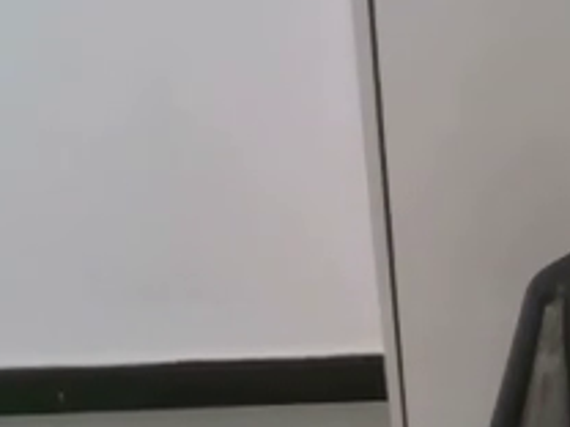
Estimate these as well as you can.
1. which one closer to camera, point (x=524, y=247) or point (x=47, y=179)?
Point (x=524, y=247).
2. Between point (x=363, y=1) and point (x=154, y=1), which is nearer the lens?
Point (x=363, y=1).
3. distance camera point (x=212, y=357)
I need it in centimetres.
~104.8 centimetres.
